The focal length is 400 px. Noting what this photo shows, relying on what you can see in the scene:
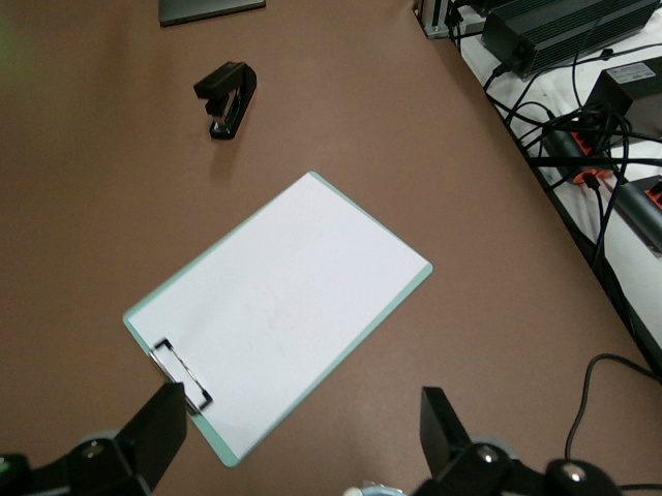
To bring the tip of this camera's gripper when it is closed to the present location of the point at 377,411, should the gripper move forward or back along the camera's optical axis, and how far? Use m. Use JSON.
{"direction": "forward", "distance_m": 0.237}

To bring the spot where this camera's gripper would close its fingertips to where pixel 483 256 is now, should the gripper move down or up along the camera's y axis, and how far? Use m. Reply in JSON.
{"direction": "up", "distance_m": 0.051}

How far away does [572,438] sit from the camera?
37.3cm

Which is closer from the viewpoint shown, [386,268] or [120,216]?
[386,268]

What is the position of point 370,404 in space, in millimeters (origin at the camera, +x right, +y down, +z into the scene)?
(38, 157, 404)

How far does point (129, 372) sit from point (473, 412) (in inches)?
14.46

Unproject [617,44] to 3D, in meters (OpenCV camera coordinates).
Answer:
(0.465, -0.336, 0.651)

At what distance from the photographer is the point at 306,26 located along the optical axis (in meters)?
0.739

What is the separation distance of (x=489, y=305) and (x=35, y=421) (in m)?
0.506

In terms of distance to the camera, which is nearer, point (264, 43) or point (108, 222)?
point (108, 222)

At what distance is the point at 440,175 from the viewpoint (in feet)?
1.784

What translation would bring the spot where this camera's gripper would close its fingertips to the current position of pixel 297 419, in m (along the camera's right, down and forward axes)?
(-0.026, 0.112, 0.239)

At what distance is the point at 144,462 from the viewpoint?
0.116 metres

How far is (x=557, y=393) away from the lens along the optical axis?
39.7 centimetres

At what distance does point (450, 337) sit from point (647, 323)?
0.707 ft

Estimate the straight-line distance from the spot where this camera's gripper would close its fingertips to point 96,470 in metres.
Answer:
0.081

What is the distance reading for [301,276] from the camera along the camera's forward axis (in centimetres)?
48.1

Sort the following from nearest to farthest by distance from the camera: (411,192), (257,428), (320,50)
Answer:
1. (257,428)
2. (411,192)
3. (320,50)

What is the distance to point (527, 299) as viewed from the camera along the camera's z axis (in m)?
0.447

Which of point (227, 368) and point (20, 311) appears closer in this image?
point (227, 368)

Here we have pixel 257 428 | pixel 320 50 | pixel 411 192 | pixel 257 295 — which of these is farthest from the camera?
pixel 320 50

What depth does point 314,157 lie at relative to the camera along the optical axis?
0.576m

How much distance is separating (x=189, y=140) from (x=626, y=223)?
61.3 cm

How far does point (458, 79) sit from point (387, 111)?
0.136 metres

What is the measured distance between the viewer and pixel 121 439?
11.4 centimetres

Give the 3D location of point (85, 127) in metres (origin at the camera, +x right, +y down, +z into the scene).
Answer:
(-0.406, -0.200, 0.648)

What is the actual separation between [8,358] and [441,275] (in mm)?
511
